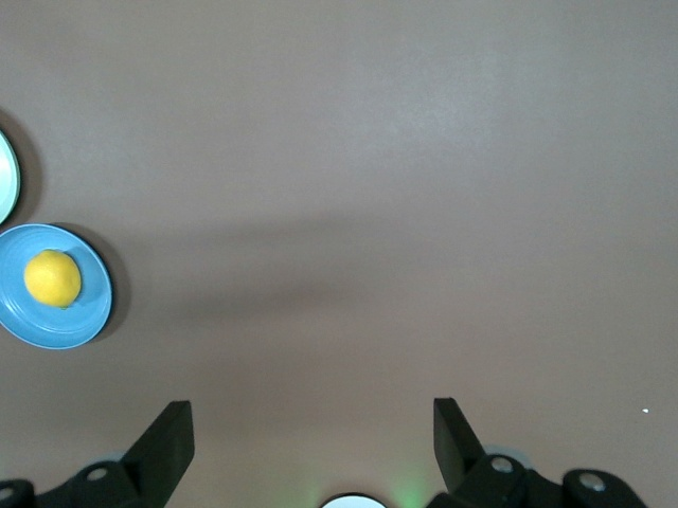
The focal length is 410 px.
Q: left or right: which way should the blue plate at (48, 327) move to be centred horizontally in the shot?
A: right
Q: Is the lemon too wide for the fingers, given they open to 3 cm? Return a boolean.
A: true
